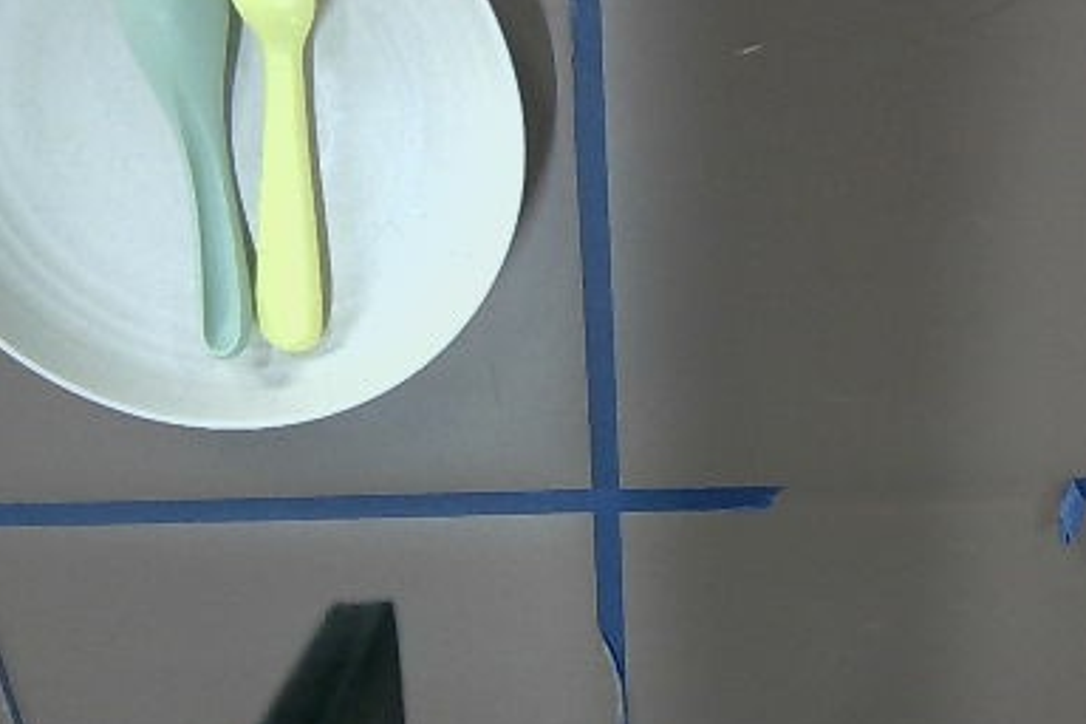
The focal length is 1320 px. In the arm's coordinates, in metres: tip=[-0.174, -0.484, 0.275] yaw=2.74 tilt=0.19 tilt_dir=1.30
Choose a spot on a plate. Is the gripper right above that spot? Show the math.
Plate: pixel (18, 148)
Going straight down, the gripper lands at: (730, 89)
Gap right in the image: about -0.226 m
Gap up in the image: about -0.012 m
Image right, in the arm's axes = (cos(yaw), sin(yaw)) = (cos(2.74), sin(2.74)) = (-0.920, 0.391)
Image up, in the arm's axes = (-sin(yaw), cos(yaw)) = (-0.391, -0.920)
Move = gap right * image right + gap up * image up = -0.226 * (-0.920, 0.391) + (-0.012) * (-0.391, -0.920) = (0.213, -0.077) m
Goal = tip + move = (-0.174, -0.484) + (0.213, -0.077) = (0.039, -0.561) m
Distance to move = sqrt(0.213^2 + (-0.077)^2) = 0.226 m
Lined up (within 0.02 m)? 0.226 >= 0.02, so no
